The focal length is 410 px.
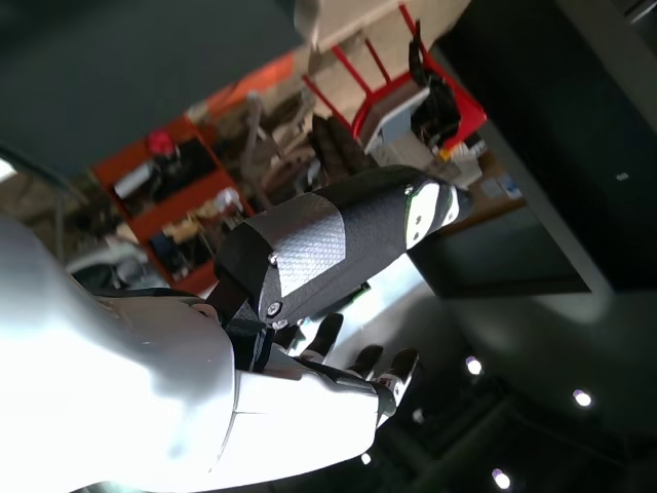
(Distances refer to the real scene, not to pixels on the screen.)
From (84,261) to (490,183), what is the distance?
3664 mm

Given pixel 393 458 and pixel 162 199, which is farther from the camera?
pixel 393 458

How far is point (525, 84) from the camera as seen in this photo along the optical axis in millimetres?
2789

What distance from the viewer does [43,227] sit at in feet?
5.847

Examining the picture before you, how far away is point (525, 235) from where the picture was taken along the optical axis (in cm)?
391.3

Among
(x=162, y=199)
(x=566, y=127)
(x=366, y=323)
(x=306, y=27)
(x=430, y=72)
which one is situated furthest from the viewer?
(x=366, y=323)

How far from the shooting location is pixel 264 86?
203.9cm

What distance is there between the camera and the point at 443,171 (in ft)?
13.278

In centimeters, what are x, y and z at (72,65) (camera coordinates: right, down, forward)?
(-20.4, -14.4, 31.4)

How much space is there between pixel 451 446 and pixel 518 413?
94.1cm

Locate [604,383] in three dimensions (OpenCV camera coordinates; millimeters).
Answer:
(2566, 1271, 3769)

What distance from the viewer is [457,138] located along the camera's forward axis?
2.033 metres

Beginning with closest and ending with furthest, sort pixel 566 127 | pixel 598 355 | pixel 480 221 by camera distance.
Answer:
pixel 566 127
pixel 598 355
pixel 480 221

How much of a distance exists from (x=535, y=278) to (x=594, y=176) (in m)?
1.596

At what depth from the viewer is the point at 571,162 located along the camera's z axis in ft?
9.361

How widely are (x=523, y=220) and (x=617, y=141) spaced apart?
4.651 ft

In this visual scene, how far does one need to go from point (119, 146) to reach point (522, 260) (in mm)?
4270

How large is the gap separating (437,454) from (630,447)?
2006 millimetres

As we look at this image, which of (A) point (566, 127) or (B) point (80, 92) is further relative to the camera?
(A) point (566, 127)

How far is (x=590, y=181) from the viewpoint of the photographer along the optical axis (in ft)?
9.200

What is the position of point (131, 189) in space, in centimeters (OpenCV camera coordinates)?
(-75.9, -22.5, 152.4)

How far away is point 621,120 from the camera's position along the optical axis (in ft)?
7.852

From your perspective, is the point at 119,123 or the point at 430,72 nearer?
the point at 119,123
